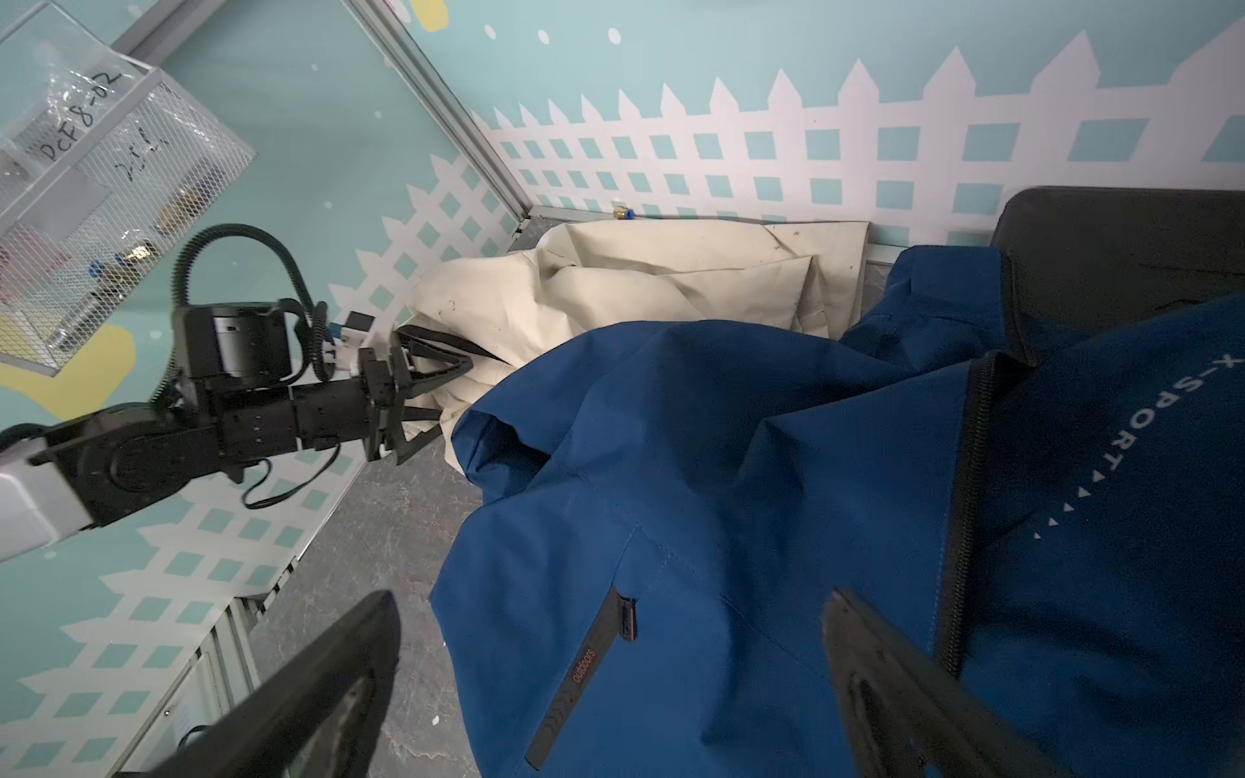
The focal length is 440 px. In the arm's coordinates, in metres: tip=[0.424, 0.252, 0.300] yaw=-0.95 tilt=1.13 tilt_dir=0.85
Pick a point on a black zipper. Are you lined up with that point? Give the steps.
Black zipper: pixel (983, 371)
Where the gripper would land, going straight down: (745, 667)
Offset right in the picture ~ 0.130 m
Offset up in the picture ~ 0.110 m
Picture right, in the arm's axes = (cos(yaw), sin(yaw)) = (cos(-0.95), sin(-0.95)) = (0.582, -0.813)
Picture up, in the arm's axes = (-sin(yaw), cos(yaw)) = (0.813, 0.582)
Move = offset right * picture right + offset up * picture up = 0.130 * (0.582, -0.813) + 0.110 * (0.813, 0.582) = (0.165, -0.042) m
Goal = tip + move = (0.424, 0.252) + (0.165, -0.042) = (0.589, 0.210) m
Distance to move = sqrt(0.165**2 + (-0.042)**2) = 0.170 m
Lined up (within 0.02 m)? 0.170 >= 0.02, so no
